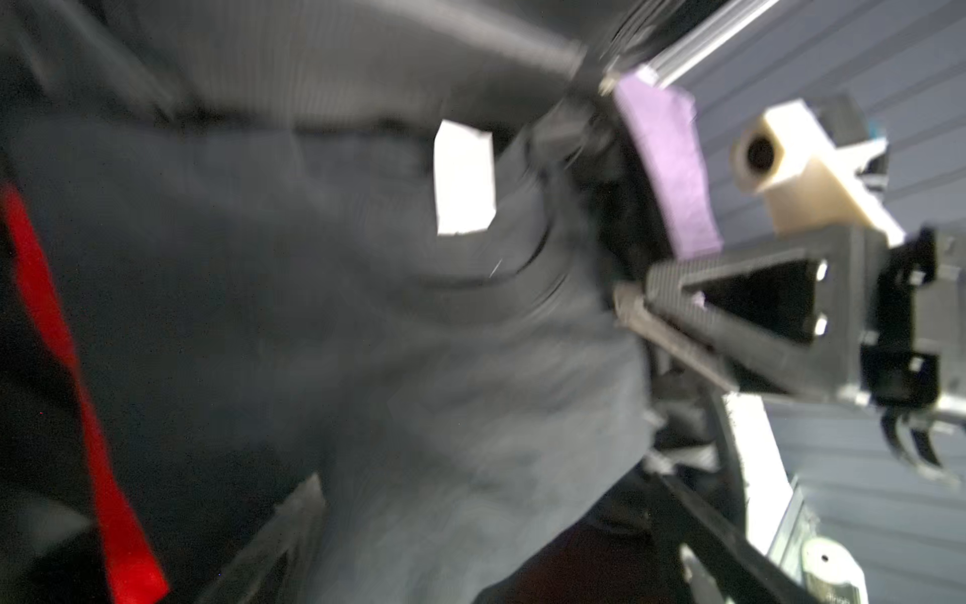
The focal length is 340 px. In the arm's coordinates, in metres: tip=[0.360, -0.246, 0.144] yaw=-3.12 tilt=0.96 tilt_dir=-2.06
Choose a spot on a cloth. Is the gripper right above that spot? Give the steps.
Cloth: at (293, 338)
Spot straight below the gripper: (412, 480)
Error right in the picture ≈ -0.047 m
Error up in the picture ≈ 0.046 m
Picture right, in the arm's axes = (cos(yaw), sin(yaw)) = (cos(-3.12), sin(-3.12)) = (-1.000, -0.022)
Picture up, in the arm's axes = (-sin(yaw), cos(yaw)) = (0.022, -1.000)
Move = error right × picture right + error up × picture up = -0.047 × (-1.000, -0.022) + 0.046 × (0.022, -1.000) = (0.048, -0.045) m
Goal = tip + move = (0.360, -0.246) + (0.048, -0.045) = (0.408, -0.291) m
Distance to move = √(0.048² + (-0.045)²) = 0.066 m
Lined up (within 0.02 m)? 0.066 ≥ 0.02, so no
